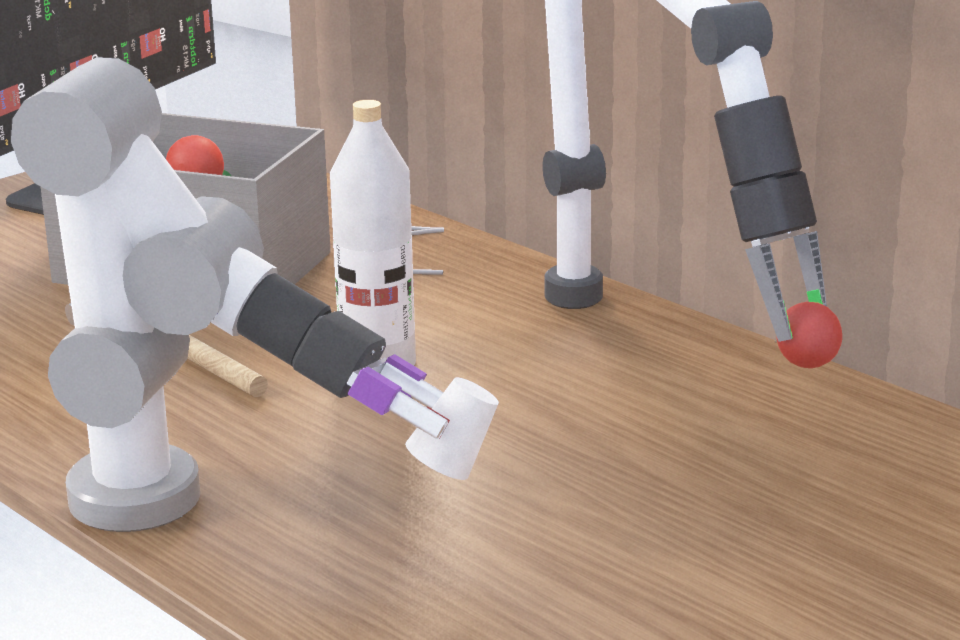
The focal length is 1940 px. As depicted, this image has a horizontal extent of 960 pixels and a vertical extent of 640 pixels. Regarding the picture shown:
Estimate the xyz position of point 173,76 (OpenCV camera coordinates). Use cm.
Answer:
(-45.4, -36.1, 287.7)

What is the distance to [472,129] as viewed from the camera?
2.887 metres

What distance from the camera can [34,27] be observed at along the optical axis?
102.22 inches

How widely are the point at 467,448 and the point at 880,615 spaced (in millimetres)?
403

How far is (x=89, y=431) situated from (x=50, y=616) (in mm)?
1505

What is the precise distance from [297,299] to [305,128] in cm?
70.5

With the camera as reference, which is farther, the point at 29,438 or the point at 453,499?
the point at 29,438

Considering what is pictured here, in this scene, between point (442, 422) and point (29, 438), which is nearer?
point (442, 422)

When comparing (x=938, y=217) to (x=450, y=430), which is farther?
(x=938, y=217)

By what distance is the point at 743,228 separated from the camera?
185.6cm

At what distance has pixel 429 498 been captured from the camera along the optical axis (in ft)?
6.397

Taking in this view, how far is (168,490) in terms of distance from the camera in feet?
6.242

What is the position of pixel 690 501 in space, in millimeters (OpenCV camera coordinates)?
(210, 181, 1935)

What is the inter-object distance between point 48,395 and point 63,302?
0.863ft

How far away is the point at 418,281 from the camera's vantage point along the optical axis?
245.8cm

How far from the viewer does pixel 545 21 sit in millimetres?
2704

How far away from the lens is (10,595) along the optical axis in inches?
133.04

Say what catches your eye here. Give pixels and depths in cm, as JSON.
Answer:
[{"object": "bottle", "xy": [374, 233], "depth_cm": 213.2}]
